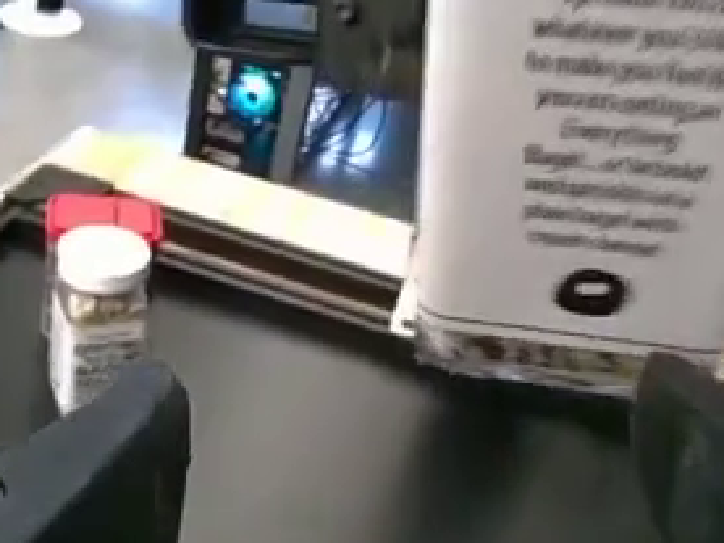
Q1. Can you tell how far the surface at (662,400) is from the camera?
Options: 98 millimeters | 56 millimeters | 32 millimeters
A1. 98 millimeters

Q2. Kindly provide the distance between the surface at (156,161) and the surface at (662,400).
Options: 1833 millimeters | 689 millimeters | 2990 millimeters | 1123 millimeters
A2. 689 millimeters

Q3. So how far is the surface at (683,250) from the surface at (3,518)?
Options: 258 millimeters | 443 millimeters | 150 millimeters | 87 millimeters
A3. 87 millimeters

